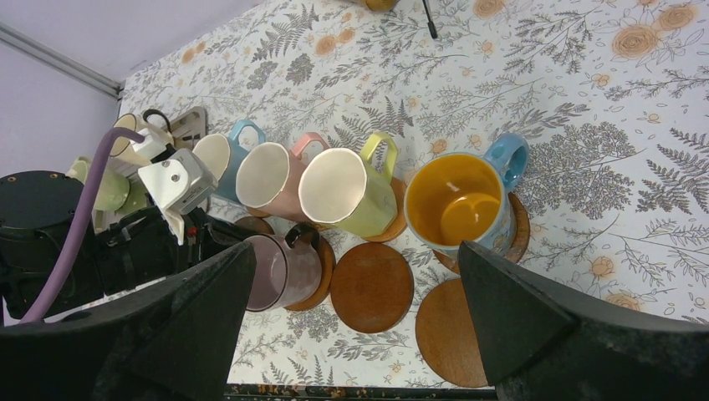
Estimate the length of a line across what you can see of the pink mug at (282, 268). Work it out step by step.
Actual size ≈ 8.3 cm
Opposite edges: (280, 236), (285, 306)
Size in the image = sqrt((285 - 280)^2 + (306 - 236)^2) = 70 px
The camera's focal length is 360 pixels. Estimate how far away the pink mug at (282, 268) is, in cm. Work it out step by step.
Depth = focal length * actual size / size in the image = 360 * 8.3 / 70 = 42.7 cm
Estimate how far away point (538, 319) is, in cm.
8.5
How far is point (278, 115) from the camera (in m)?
0.616
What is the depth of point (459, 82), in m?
0.473
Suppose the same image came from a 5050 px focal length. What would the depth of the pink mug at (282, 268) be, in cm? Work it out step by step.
Depth = focal length * actual size / size in the image = 5050 * 8.3 / 70 = 598.8 cm
